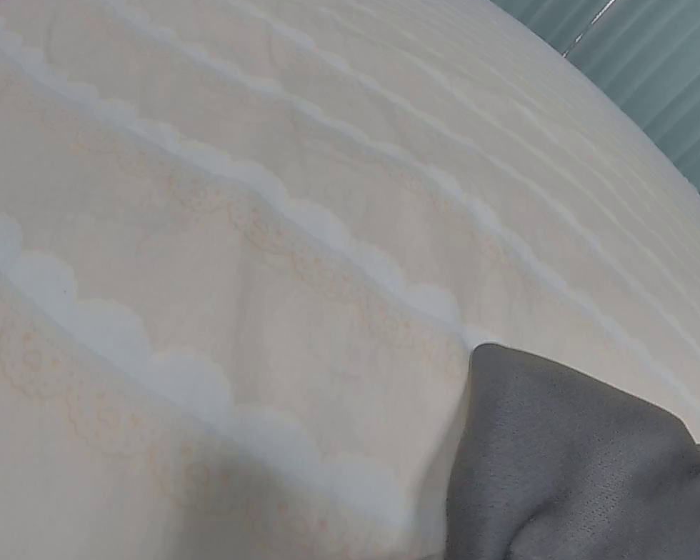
Please give distance of the surface at 657,381 from the surface at 225,559. (Unit: metres) Reply in plain English. -> Measured point to point, the surface at 657,381 and the surface at 225,559 are 0.25m apart.
is the surface at 261,103 behind the surface at 225,559 depth-wise
Yes or no? -> Yes
distance from the surface at 390,126 to the surface at 434,220, in metres? Reply in plain English. -> The distance from the surface at 390,126 to the surface at 434,220 is 0.08m.
Check: the surface at 488,73 nearer than 0.6m to camera? Yes or no? -> Yes
Estimate the camera's range to the surface at 390,126. (Unit: metres) Reply in plain English. -> The camera sees the surface at 390,126 at a depth of 0.22m.
what is distance of the surface at 434,220 to the camera
(Unit: metres) Reply in plain English. -> Looking through the camera, the surface at 434,220 is about 0.18m away.
Could you estimate how far the surface at 656,544 is from the camera, in metres? Reply in plain English. -> The distance between the lens and the surface at 656,544 is 0.09m.
depth from camera for the surface at 657,381
(Unit: metres) Reply in plain English. -> The estimated depth of the surface at 657,381 from the camera is 0.17m.
